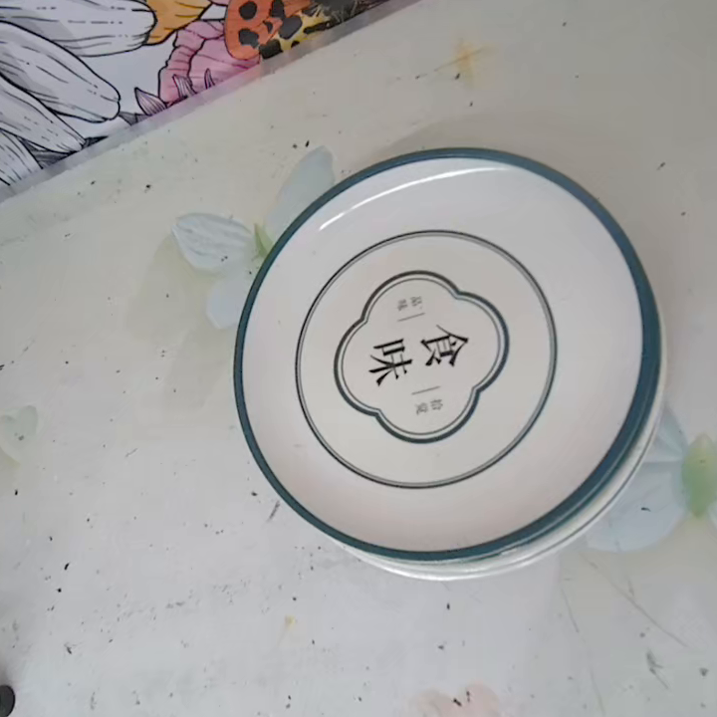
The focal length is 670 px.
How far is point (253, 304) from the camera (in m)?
0.34
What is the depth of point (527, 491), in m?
0.27
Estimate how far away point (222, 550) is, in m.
0.35
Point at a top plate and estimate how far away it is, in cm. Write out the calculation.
Location: (447, 361)
Endpoints: (237, 394), (657, 317)
Span in the image = √((657 − 237)² + (394 − 317)²) = 427 px
Physical span ≈ 18.3 cm
Depth = focal length × physical span / span in the image = 670 × 18.3 / 427 = 28.7 cm
